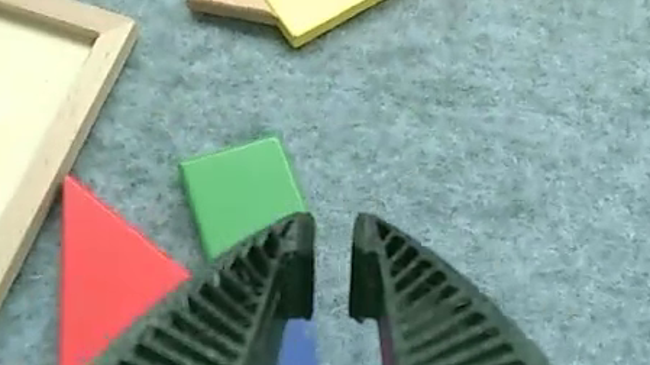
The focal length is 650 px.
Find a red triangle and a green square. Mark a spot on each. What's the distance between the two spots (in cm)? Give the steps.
Red triangle: pixel (116, 273), depth ≈ 19.9 cm
Green square: pixel (242, 187), depth ≈ 21.4 cm
Difference in the image plane ≈ 4.3 cm
Depth difference = 21.4 - 19.9 = 1.5 cm
Total distance = √(difference in the image plane² + depth difference²) = √(4.3² + 1.5²) = 4.6 cm
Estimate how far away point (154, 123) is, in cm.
22.9
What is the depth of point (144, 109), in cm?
23.1
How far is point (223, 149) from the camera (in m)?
0.227
